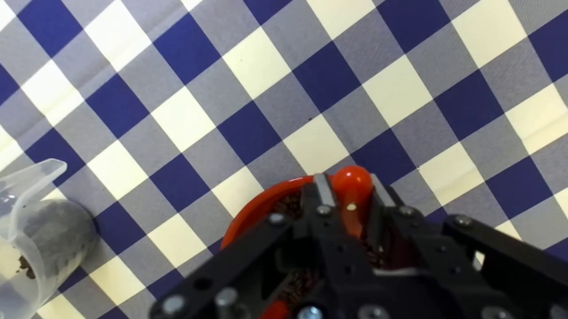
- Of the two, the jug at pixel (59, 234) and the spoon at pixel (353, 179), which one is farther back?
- The jug is further away.
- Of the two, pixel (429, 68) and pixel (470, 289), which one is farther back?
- Pixel (429, 68) is further away.
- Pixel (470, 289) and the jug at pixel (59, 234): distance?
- 30.1cm
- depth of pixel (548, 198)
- 27.8cm, roughly.
